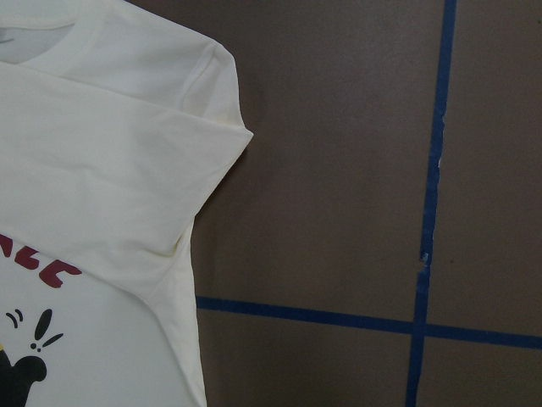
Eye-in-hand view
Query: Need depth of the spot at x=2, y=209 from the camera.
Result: The spot at x=2, y=209 sits about 33.6 cm away.
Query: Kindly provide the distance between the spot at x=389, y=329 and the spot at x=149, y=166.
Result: That's roughly 24.1 cm.
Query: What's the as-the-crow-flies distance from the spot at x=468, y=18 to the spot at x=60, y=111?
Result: My estimate is 36.2 cm.
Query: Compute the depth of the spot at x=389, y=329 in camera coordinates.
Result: 31.8 cm, roughly.
